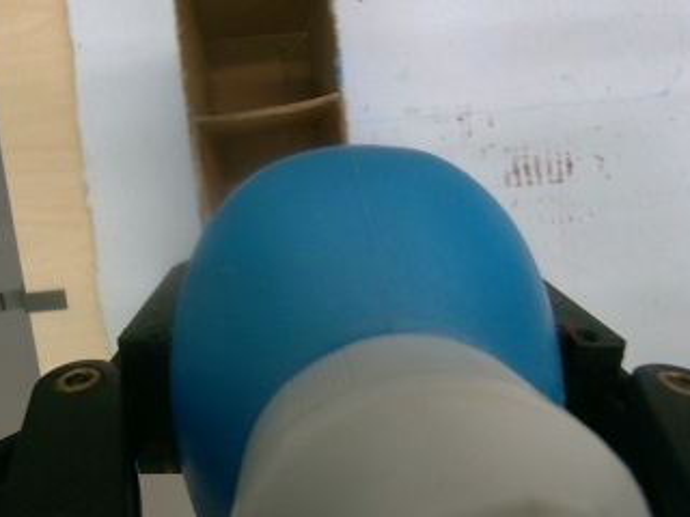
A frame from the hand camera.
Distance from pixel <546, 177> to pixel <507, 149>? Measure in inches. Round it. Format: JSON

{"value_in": 2}

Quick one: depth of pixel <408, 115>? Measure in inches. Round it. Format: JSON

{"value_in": 18}

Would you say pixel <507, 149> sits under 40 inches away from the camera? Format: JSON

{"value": true}

